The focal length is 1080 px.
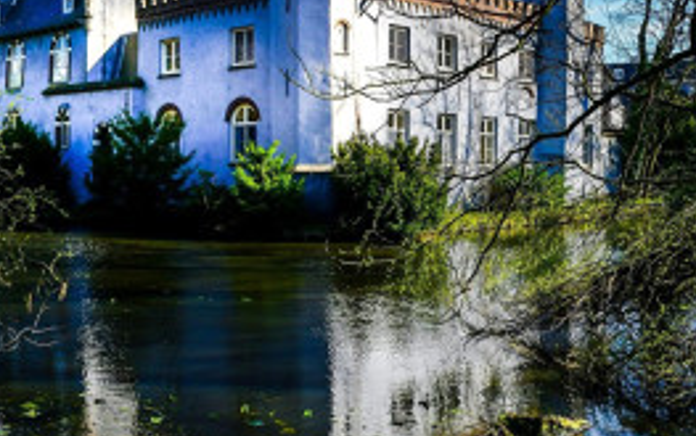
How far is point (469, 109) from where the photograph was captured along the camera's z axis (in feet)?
123

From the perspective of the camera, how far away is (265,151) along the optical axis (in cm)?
2973

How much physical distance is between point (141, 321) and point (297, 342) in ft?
9.11

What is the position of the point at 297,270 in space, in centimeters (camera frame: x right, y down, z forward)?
(-105, 107, 2201)

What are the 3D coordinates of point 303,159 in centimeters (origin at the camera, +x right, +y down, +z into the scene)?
(-135, -172, 3161)

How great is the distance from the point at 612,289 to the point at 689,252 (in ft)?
2.59

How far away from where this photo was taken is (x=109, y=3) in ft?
127

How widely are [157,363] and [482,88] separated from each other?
2691 centimetres

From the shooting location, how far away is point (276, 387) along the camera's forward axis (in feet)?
37.6

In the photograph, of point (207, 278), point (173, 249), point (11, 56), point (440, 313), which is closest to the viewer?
point (440, 313)

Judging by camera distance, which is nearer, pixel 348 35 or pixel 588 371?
pixel 588 371

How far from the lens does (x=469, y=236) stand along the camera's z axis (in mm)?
7552

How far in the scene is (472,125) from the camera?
1478 inches

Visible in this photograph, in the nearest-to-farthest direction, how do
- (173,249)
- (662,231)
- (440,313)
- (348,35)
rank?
1. (662,231)
2. (440,313)
3. (173,249)
4. (348,35)

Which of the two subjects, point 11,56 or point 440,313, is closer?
point 440,313

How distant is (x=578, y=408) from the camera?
10679 mm

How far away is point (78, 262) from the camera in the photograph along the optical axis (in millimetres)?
22809

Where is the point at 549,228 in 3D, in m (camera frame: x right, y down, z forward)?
(1.74, 0.09, 9.52)

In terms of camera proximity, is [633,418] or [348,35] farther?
[348,35]

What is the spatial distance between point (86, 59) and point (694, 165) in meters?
31.7

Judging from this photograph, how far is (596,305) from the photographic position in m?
10.5

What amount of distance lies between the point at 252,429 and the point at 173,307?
24.2ft

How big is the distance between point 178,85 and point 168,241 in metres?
8.91
